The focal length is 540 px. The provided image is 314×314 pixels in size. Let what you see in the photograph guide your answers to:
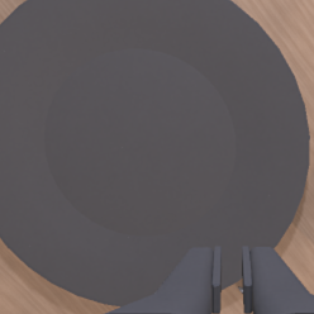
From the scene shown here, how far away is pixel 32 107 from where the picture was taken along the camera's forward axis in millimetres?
445

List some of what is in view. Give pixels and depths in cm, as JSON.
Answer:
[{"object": "plate", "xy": [133, 132], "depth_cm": 44.1}]

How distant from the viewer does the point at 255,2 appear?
15.99 inches

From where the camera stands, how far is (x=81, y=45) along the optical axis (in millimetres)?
426

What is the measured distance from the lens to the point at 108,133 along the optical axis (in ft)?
1.459

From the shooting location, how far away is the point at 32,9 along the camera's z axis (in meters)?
0.410

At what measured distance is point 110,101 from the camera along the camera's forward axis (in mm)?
438

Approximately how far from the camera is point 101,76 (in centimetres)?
43.4

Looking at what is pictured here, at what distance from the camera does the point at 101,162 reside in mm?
452
